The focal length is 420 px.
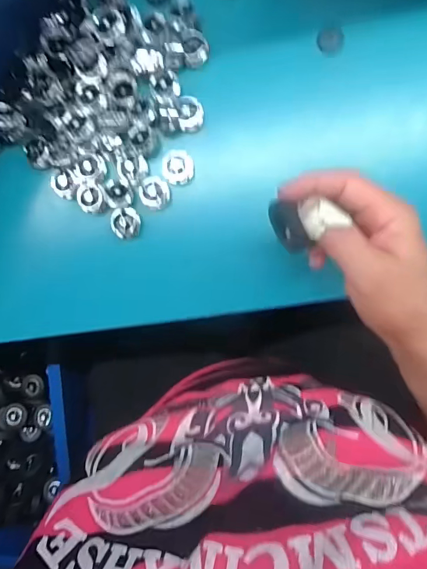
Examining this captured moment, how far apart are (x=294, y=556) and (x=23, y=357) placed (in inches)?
20.15

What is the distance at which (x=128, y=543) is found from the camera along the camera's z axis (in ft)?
0.76

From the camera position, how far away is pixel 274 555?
20.3 cm

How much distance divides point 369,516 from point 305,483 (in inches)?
1.43

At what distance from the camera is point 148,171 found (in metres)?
0.36

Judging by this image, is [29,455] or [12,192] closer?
[12,192]

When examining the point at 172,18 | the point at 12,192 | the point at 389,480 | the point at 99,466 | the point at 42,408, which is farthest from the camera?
the point at 42,408

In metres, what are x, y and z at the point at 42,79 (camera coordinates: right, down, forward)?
(-0.143, -0.171, 0.349)

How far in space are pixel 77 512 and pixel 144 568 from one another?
0.212ft

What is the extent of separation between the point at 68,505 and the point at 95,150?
274 mm

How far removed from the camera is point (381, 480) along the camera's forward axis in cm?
23.4

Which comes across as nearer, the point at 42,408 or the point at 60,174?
the point at 60,174

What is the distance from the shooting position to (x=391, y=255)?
249 millimetres

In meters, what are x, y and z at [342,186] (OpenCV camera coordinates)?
(0.079, -0.060, 0.258)

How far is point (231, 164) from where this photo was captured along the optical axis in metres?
0.36

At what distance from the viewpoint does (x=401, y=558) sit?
0.20 meters

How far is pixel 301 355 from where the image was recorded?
553 mm

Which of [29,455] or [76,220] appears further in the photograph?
[29,455]

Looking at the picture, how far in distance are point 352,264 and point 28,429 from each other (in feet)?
1.83

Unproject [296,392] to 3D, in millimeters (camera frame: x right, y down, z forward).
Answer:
(65, 85, 327)

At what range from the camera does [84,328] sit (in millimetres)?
405

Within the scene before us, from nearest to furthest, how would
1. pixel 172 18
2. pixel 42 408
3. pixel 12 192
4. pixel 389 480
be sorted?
pixel 389 480
pixel 172 18
pixel 12 192
pixel 42 408

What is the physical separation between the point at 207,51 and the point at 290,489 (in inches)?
13.23
